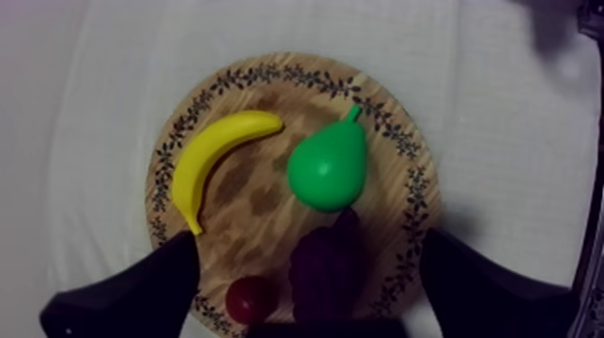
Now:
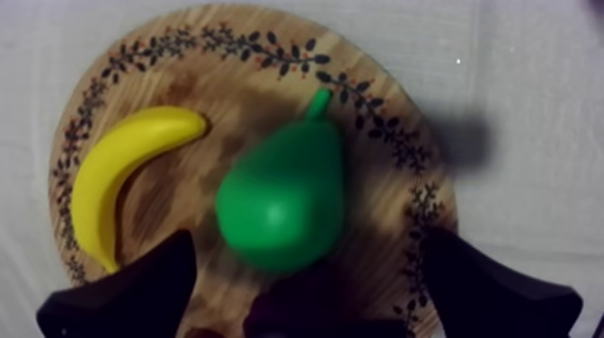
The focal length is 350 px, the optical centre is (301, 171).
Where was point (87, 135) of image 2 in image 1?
[192, 127]
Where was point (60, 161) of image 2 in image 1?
[165, 144]
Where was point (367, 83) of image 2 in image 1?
[382, 103]
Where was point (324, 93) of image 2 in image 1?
[357, 108]
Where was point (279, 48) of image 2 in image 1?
[331, 82]
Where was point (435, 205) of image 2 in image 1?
[423, 180]
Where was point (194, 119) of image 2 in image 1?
[275, 118]
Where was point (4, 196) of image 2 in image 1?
[99, 173]
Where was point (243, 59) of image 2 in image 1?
[308, 87]
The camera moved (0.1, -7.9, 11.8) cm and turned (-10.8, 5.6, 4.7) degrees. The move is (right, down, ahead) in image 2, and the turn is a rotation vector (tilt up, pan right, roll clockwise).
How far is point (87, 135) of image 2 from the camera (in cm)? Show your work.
Match in image 1: (192, 127)
Lens distortion: too large to triangulate
Depth ≈ 23.3 cm
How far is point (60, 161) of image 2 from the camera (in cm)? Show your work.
Match in image 1: (165, 144)
Lens distortion: too large to triangulate
Depth ≈ 24.2 cm
